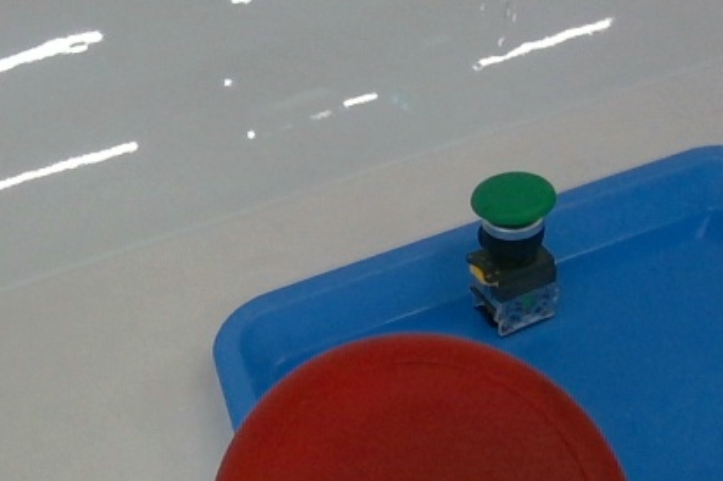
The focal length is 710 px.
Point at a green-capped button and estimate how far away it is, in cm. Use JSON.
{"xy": [513, 199], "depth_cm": 32.2}
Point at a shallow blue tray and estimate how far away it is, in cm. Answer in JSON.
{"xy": [711, 330], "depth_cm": 34.5}
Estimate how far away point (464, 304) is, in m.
0.384
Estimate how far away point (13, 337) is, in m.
0.446
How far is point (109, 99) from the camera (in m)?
0.472
